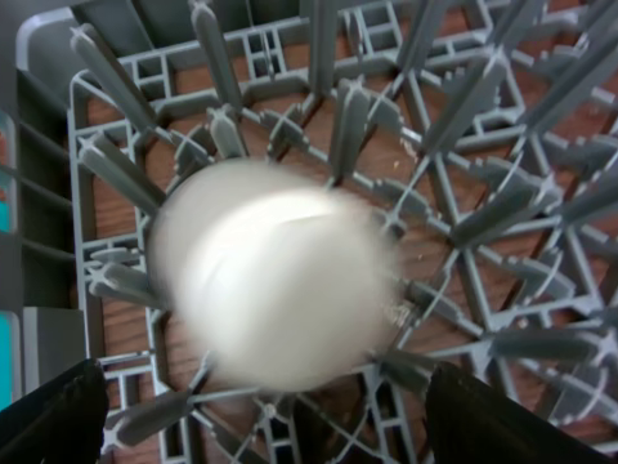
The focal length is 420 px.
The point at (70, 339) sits 19.3 cm from the camera.
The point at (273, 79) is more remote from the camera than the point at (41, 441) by 17.9 cm.
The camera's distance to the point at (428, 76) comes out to 24.7 cm.
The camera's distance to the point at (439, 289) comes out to 20.6 cm.
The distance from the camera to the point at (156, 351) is 20.7 cm.
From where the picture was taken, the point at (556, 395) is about 20.0 cm away.
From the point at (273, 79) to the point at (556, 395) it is 21.5 cm.
